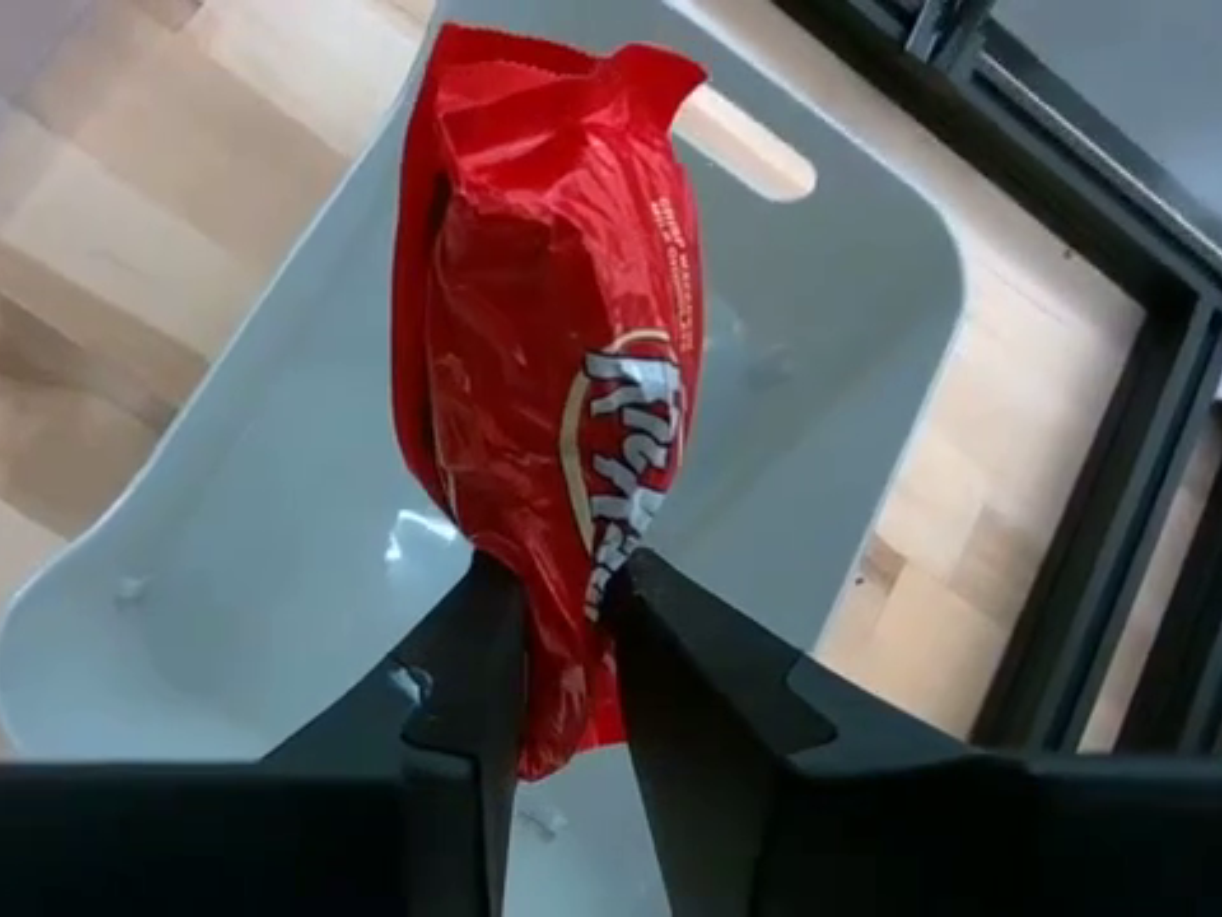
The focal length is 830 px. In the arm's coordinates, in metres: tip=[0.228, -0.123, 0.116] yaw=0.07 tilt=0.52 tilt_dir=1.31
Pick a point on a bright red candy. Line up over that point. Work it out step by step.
Bright red candy: at (546, 296)
Where the gripper would land: (462, 576)
Offset right in the image ~ -0.011 m (as if seen from straight overhead; perspective puts the point's pixel right of the landing spot)
Offset up in the image ~ 0.032 m
Image right, in the arm's axes = (cos(yaw), sin(yaw)) = (cos(0.07), sin(0.07)) = (0.998, 0.070)
Image up, in the arm's axes = (-sin(yaw), cos(yaw)) = (-0.070, 0.998)
Move = offset right * image right + offset up * image up = -0.011 * (0.998, 0.070) + 0.032 * (-0.070, 0.998) = (-0.013, 0.031) m
New position = tip + move = (0.228, -0.123) + (-0.013, 0.031) = (0.215, -0.092) m
Distance to move = sqrt((-0.013)**2 + 0.031**2) = 0.034 m
Lined up before moving (within 0.02 m)? 0.034 >= 0.02, so no
